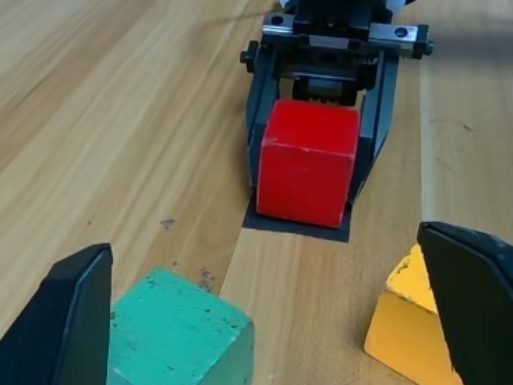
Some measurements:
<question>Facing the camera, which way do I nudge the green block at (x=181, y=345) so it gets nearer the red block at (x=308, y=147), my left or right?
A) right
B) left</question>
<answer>B)</answer>
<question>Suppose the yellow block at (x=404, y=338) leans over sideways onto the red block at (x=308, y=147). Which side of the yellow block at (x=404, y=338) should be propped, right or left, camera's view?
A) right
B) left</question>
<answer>B)</answer>
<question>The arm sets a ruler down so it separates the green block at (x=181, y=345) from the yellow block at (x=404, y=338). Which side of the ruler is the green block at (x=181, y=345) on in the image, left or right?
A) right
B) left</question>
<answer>B)</answer>
